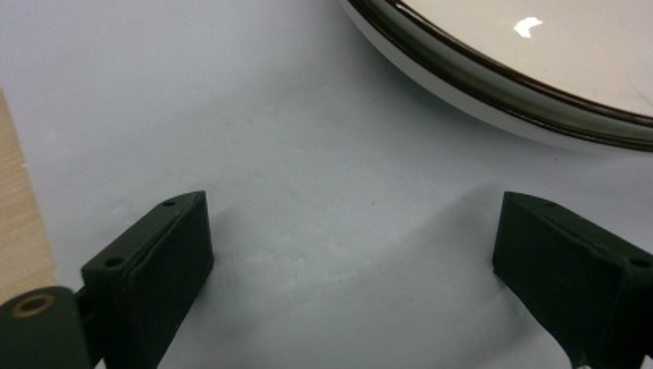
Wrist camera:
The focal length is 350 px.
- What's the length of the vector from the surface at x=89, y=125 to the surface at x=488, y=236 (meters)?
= 0.134
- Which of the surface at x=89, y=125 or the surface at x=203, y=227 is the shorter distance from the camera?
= surface at x=203, y=227
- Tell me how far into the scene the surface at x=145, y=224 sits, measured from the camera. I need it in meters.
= 0.071
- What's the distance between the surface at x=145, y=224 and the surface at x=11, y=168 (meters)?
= 0.085
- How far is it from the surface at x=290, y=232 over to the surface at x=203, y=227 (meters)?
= 0.028
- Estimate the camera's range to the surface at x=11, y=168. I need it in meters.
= 0.117
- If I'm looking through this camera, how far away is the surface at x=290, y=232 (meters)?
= 0.104
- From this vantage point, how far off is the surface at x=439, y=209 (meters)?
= 0.105
